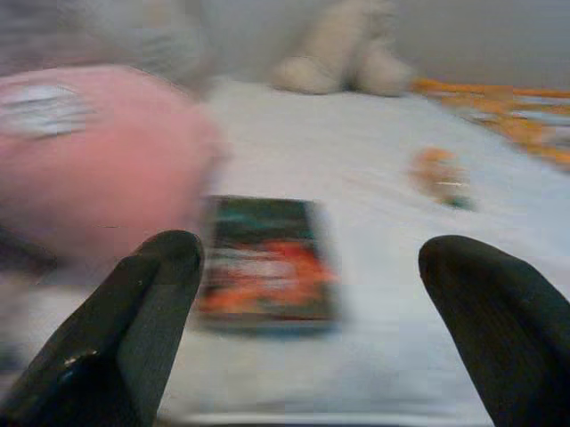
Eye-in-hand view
Does the point at [18, 198] appear closer to the camera than the point at [461, 199] in this picture? Yes or no?
Yes
Does the point at [145, 403] appear closer to the camera than the point at [206, 319] in this picture? Yes or no?
Yes
Does the point at [555, 128] appear closer to the camera than the point at [212, 250] in this picture? Yes or no?
No
